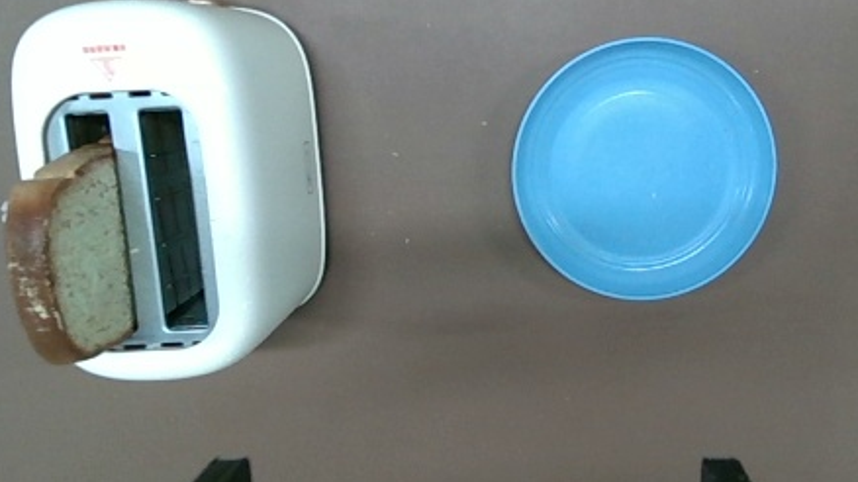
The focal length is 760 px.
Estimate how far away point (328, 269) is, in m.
0.60
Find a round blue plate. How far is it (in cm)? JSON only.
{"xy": [645, 165], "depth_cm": 58.6}
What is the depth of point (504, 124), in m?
0.59
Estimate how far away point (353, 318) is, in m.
0.61
